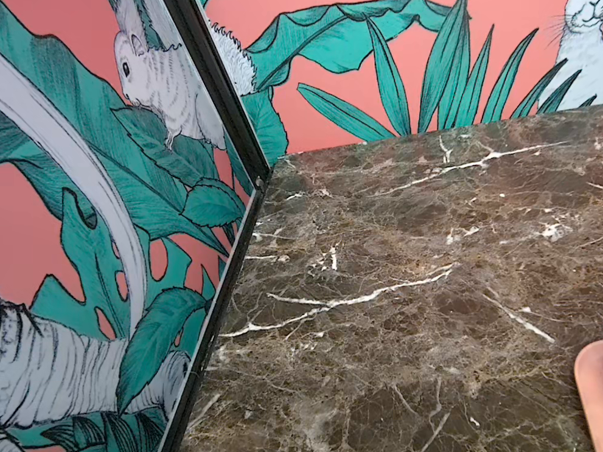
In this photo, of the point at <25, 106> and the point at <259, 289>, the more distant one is the point at <259, 289>.
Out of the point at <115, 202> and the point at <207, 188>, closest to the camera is the point at <115, 202>.
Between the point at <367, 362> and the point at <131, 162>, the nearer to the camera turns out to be the point at <367, 362>.
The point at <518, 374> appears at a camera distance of 34.3cm.
